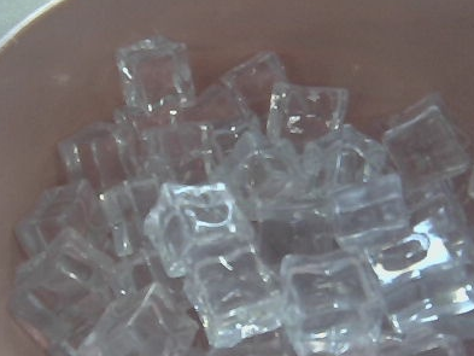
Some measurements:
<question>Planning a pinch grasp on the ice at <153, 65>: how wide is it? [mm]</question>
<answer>27</answer>
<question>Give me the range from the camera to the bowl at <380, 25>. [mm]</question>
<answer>218</answer>
